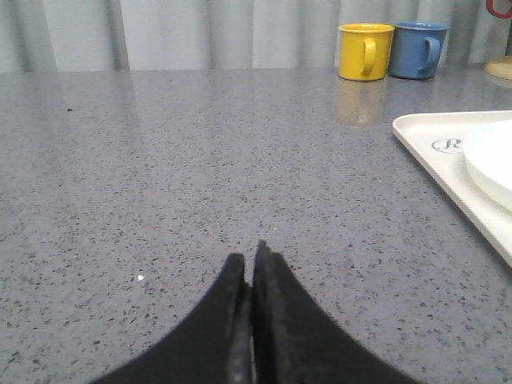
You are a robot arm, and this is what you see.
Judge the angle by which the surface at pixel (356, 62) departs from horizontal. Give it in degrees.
84°

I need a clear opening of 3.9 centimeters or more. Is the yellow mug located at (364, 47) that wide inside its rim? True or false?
True

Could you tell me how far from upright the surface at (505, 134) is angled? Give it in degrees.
47°

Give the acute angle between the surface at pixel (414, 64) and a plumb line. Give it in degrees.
5°

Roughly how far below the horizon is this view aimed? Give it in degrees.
28°

